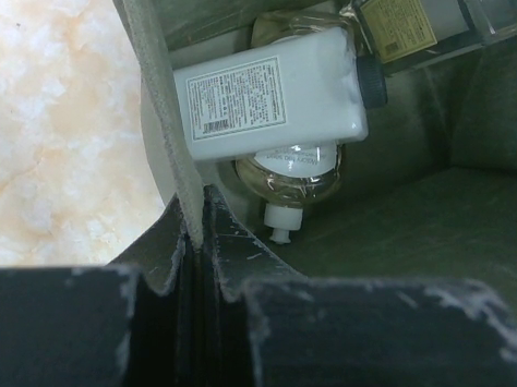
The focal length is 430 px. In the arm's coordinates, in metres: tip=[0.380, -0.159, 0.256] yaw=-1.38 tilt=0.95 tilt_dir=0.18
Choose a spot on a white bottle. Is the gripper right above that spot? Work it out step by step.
White bottle: pixel (291, 91)
Where the gripper would land: (202, 183)
Gap right in the picture ≈ 0.061 m
Gap up in the picture ≈ 0.065 m
Picture right, in the arm's axes = (cos(yaw), sin(yaw)) = (cos(-1.38), sin(-1.38)) = (0.190, -0.982)
Picture up, in the arm's axes = (-sin(yaw), cos(yaw)) = (0.982, 0.190)
Move = gap right * picture right + gap up * picture up = 0.061 * (0.190, -0.982) + 0.065 * (0.982, 0.190) = (0.075, -0.048) m
Goal = tip + move = (0.380, -0.159) + (0.075, -0.048) = (0.455, -0.207) m
Distance to move = sqrt(0.075^2 + (-0.048)^2) = 0.089 m
Lined up (within 0.02 m)? 0.089 >= 0.02, so no
